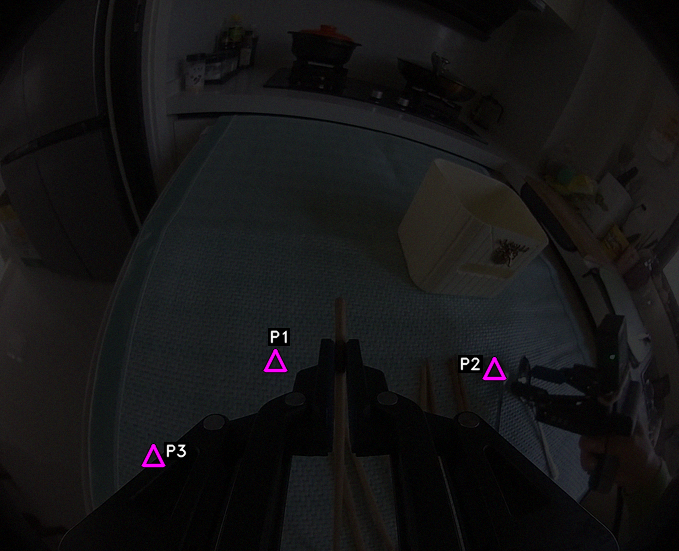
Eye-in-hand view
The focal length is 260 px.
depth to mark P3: 5.7 inches
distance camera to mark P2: 10.9 inches
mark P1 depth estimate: 9.1 inches
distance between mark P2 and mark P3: 15.1 inches
